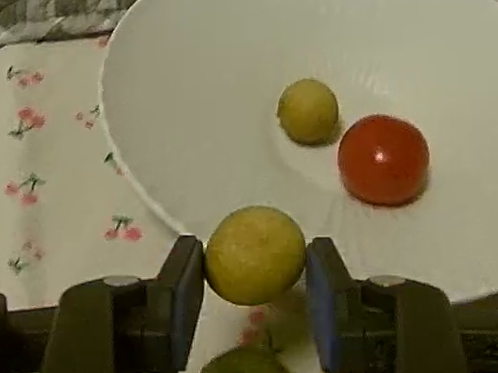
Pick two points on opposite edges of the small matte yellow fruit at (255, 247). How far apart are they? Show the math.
True span ≈ 2.3 cm
Endpoints: (255, 206), (255, 305)
Span in the image = 305 − 206 = 99 px
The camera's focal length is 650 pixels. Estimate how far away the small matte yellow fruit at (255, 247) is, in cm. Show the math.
Distance = focal length × true span / span in the image = 650 × 2.3 / 99 = 15.1 cm
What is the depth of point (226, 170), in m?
0.26
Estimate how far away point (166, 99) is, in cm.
26.5
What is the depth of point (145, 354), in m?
0.10
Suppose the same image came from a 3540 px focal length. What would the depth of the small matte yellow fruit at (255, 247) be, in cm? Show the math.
Distance = focal length × true span / span in the image = 3540 × 2.3 / 99 = 82.2 cm
